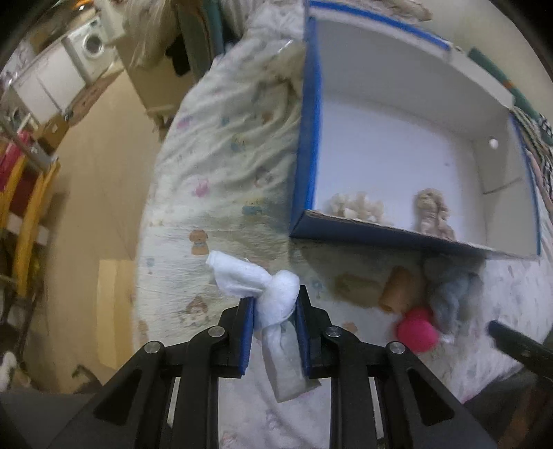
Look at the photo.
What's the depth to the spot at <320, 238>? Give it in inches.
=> 7.8 in
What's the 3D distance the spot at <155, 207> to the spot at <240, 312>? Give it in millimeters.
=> 203 mm
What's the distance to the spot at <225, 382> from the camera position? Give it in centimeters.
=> 16.2 cm
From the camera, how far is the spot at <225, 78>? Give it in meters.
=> 0.269 m
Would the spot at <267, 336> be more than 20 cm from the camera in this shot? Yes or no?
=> no
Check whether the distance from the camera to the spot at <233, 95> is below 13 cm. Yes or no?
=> no
